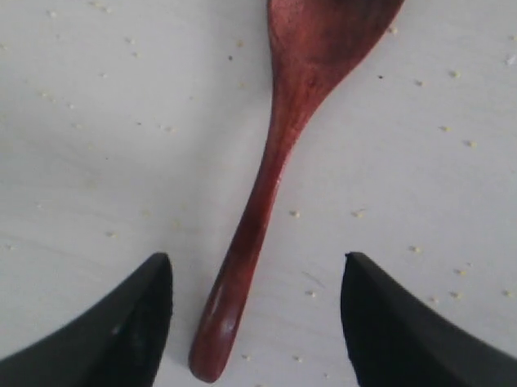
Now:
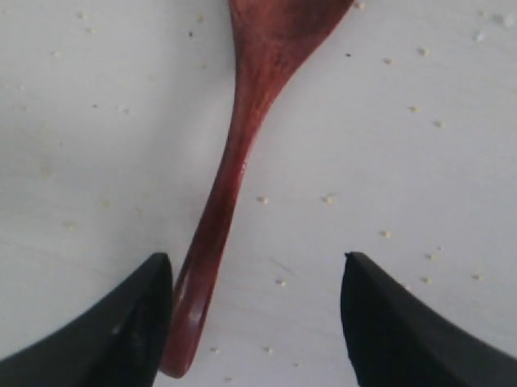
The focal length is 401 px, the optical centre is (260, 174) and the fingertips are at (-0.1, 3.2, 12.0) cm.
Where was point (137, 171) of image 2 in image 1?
[176, 184]
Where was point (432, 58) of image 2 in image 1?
[463, 80]
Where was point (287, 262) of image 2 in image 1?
[318, 274]
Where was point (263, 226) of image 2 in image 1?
[295, 239]
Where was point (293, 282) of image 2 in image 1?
[323, 294]
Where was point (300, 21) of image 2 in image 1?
[335, 47]
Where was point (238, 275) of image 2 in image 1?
[271, 286]
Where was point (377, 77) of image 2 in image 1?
[409, 98]
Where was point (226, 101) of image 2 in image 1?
[263, 120]
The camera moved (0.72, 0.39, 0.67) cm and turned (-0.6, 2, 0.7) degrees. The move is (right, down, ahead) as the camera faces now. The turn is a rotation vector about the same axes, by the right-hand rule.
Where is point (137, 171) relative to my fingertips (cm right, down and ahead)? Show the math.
Match in image 1: (176, 184)
Lens distortion: small
Corrected for the turn = (176, 184) rotated by (0.6, -2, -0.7) degrees = (161, 181)
Disparity in x = 161 - 137 = 24 px
Pixels from centre = 161 - 260 = -99 px
Depth = (focal length * move right - pixels from centre * move ahead) / disparity = (401 * 0.72 - (-99) * 0.67) / 24 = (288.72 - (-66.33)) / 24 = 355.05 / 24 = 14.8 cm
Right of the camera = (x - centre x) * depth / focal length = (137 - 260) * 14.8 / 401 = -4.5 cm
Down from the camera = (y - centre y) * depth / focal length = (171 - 174) * 14.8 / 401 = -0.1 cm
From the fingertips = (right, down, depth) - fingertips = (-4.5, -0.1, 14.8) - (-0.1, 3.2, 12.0) = (-4.4, -3.3, 2.8) cm
Between the fingers? no
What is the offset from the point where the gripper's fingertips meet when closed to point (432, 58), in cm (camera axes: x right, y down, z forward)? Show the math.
Match in image 1: (463, 80)
Lens distortion: small
Corrected for the turn = (463, 80) rotated by (0.6, -2, -0.7) degrees = (445, 75)
Disparity in y = 75 - 58 = 17 px
Pixels from centre = 75 - 174 = -99 px
Depth = (focal length * move down - pixels from centre * move ahead) / disparity = (401 * 0.39 - (-99) * 0.67) / 17 = (156.39 - (-66.33)) / 17 = 222.72 / 17 = 13.1 cm
Right of the camera = (x - centre x) * depth / focal length = (432 - 260) * 13.1 / 401 = 5.6 cm
Down from the camera = (y - centre y) * depth / focal length = (58 - 174) * 13.1 / 401 = -3.8 cm
From the fingertips = (right, down, depth) - fingertips = (5.6, -3.8, 13.1) - (-0.1, 3.2, 12.0) = (5.7, -7.0, 1.1) cm
Between the fingers? no
